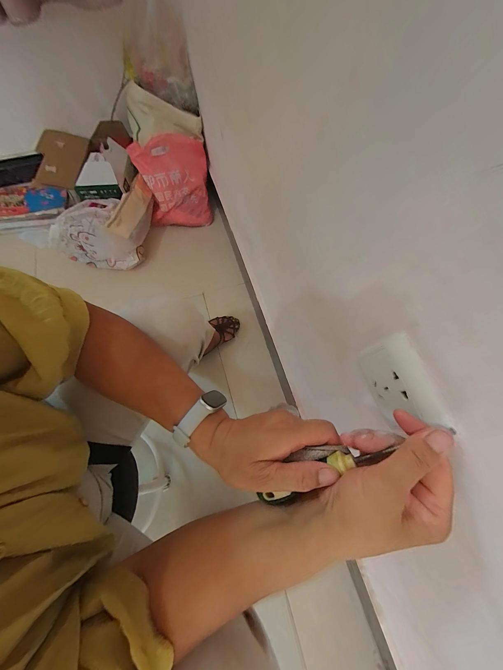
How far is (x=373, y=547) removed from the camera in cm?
16.4

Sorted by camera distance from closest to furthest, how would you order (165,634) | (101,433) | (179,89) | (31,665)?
(31,665)
(165,634)
(101,433)
(179,89)

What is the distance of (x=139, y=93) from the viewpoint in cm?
66.3

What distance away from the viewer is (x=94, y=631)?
7.26 inches

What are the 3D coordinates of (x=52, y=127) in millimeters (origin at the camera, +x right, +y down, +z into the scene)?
(-663, -690, 801)

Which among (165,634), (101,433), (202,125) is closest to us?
(165,634)

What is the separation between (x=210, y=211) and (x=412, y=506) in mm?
1047

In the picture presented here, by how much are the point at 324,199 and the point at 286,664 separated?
3.401ft

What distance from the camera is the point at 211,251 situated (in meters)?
0.929

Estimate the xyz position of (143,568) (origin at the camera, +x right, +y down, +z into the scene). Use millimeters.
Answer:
(-108, 234, 241)

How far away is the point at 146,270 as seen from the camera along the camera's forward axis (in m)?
0.870

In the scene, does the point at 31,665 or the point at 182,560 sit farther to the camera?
the point at 182,560

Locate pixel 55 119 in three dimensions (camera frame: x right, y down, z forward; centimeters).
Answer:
(-63.7, -70.1, 78.3)

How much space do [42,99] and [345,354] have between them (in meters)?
1.107

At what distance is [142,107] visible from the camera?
722 millimetres

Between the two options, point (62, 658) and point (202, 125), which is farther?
point (202, 125)

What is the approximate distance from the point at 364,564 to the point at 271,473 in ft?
1.585

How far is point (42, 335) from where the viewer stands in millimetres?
190

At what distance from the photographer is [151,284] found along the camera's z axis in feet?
2.802

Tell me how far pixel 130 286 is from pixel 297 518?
87.1 cm

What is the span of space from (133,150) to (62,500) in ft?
3.097

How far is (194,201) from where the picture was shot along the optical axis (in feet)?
2.991
